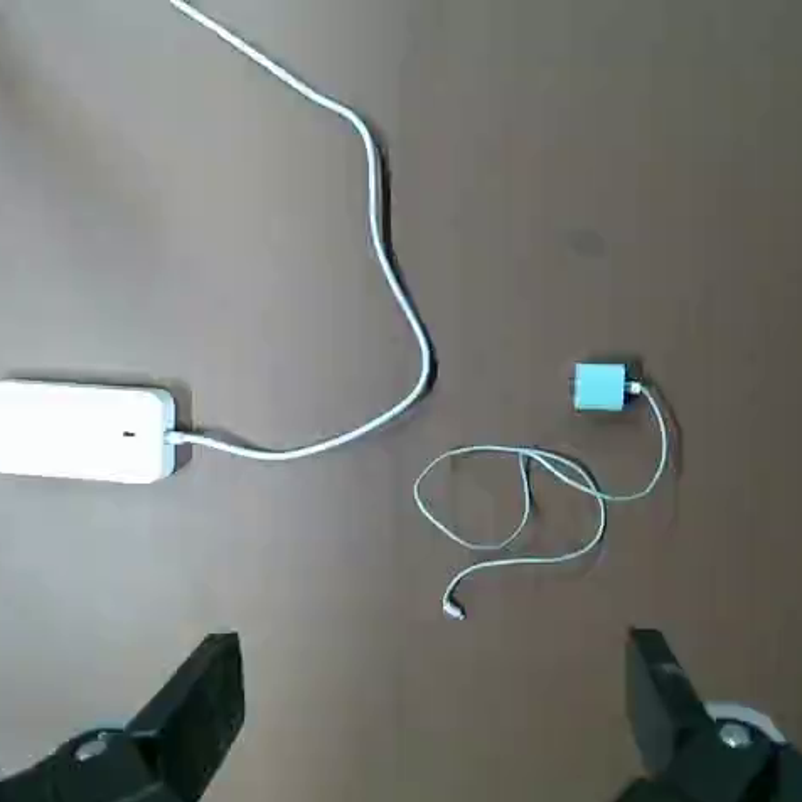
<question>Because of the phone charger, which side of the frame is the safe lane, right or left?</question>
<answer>Right.</answer>
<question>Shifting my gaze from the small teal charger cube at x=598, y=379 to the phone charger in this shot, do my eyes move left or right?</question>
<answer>Left.</answer>
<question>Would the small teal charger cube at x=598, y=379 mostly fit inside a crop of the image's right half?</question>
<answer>Yes.</answer>
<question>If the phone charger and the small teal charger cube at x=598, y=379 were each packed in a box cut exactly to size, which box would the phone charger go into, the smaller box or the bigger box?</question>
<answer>The bigger box.</answer>
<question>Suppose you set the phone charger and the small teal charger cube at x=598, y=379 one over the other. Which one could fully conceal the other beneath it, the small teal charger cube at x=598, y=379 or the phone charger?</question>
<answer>The phone charger.</answer>
